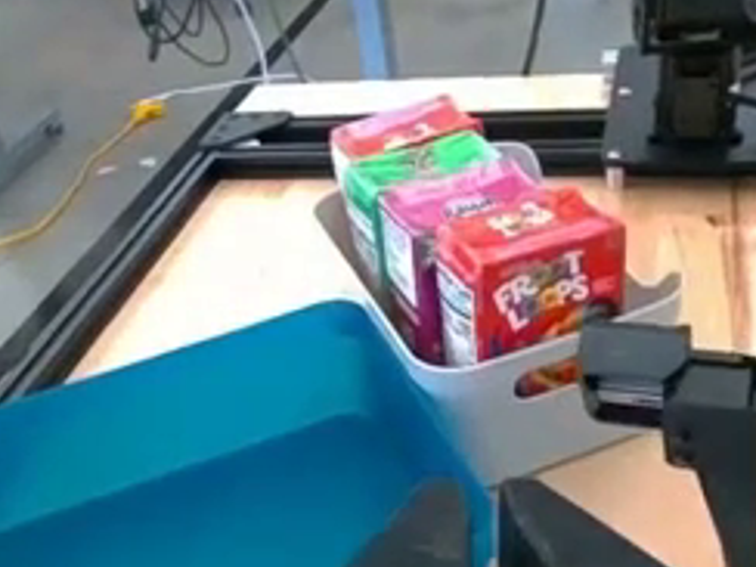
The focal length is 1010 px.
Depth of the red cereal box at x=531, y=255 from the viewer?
0.42 meters
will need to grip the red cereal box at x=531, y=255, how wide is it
0.08 meters
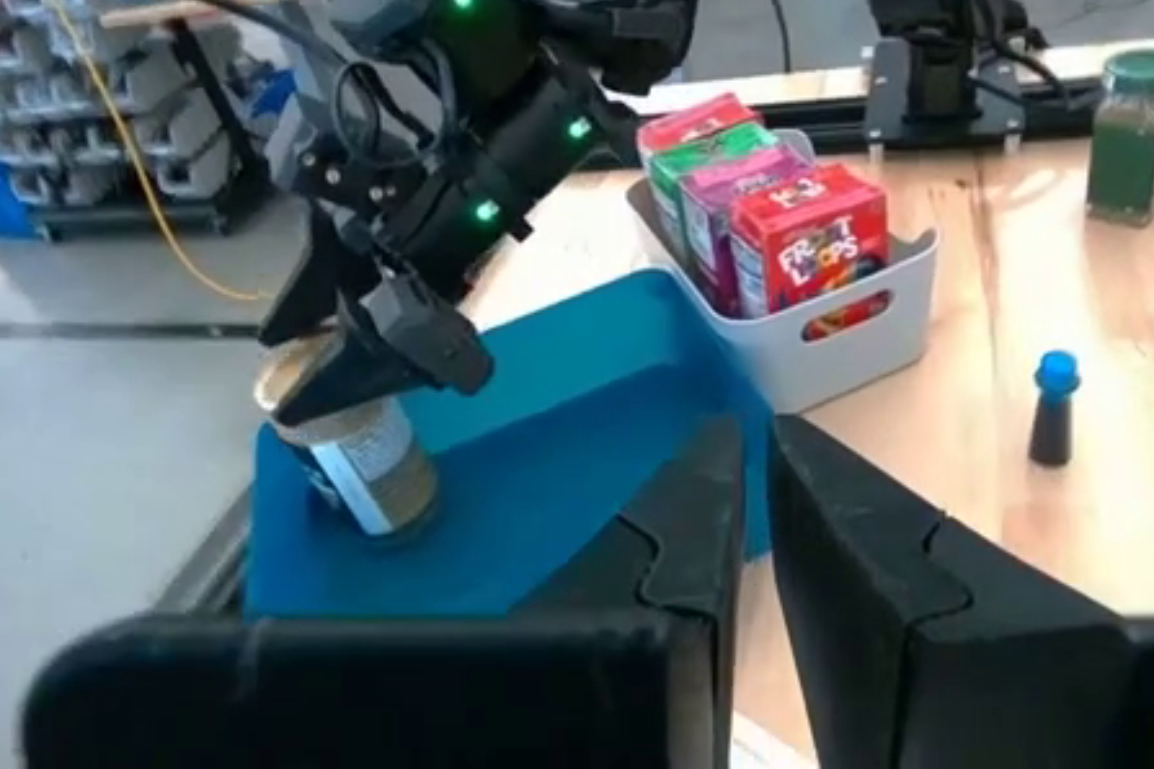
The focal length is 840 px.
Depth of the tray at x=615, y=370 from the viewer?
0.54 meters
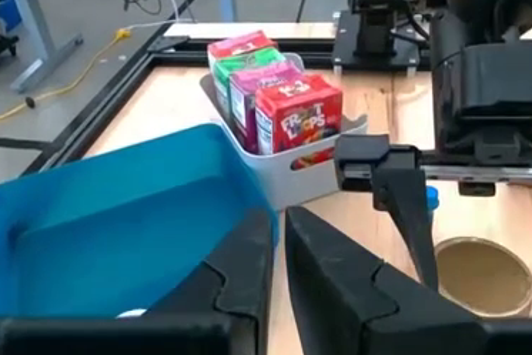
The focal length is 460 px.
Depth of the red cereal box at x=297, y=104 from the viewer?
0.42 meters
